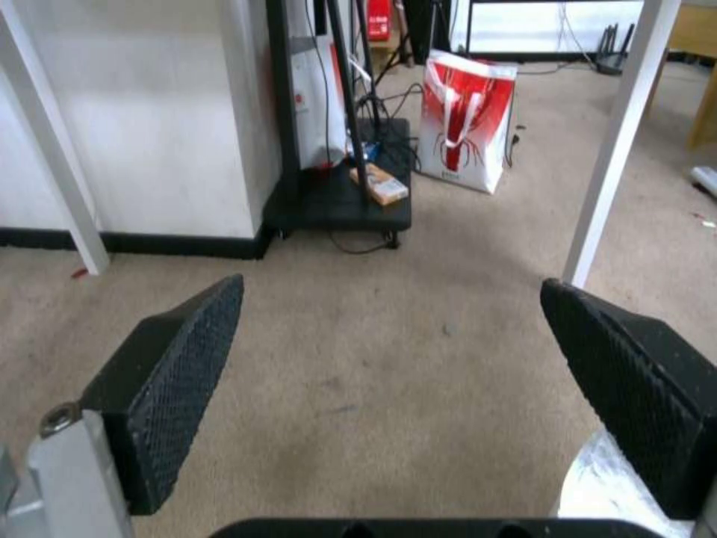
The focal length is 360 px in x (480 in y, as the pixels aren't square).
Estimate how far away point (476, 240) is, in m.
1.04
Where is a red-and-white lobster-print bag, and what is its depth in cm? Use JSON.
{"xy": [467, 92], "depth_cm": 113.4}
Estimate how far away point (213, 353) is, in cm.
9.3
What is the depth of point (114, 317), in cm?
84.9
